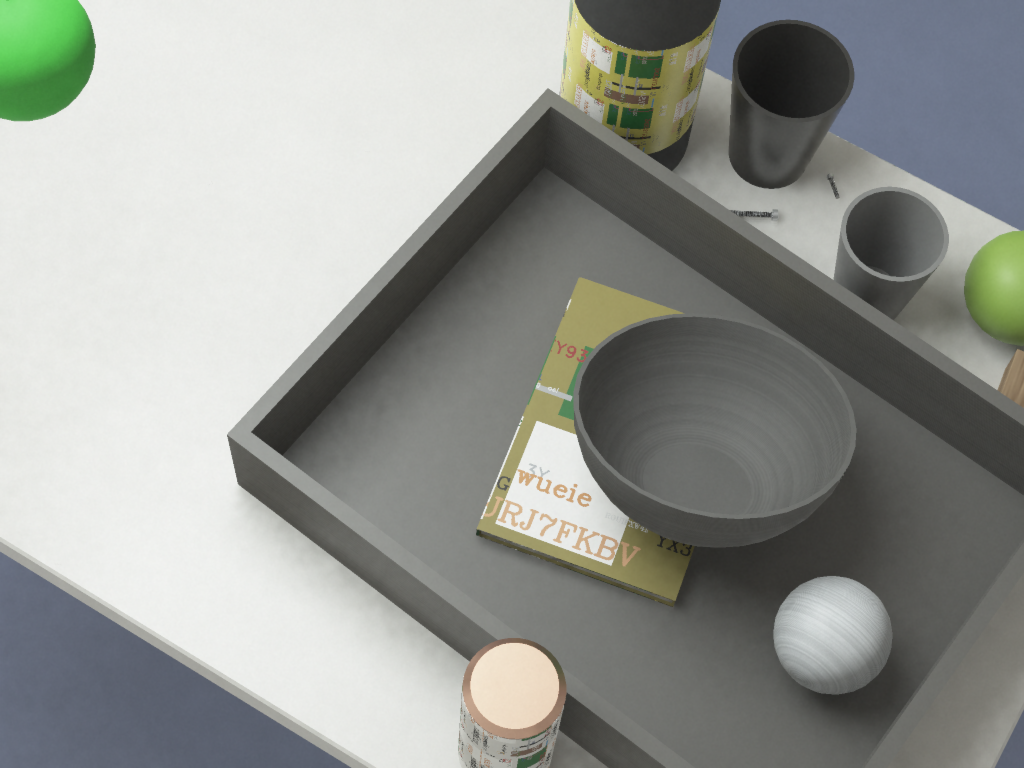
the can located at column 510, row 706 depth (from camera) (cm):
100.0
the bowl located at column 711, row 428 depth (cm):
119.7
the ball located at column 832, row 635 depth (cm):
109.3
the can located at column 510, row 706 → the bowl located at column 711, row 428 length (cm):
26.8
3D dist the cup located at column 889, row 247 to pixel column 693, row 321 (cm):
15.2
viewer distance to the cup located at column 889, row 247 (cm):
124.4
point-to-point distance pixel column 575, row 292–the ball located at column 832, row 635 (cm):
27.9
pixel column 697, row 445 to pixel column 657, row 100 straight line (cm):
20.9
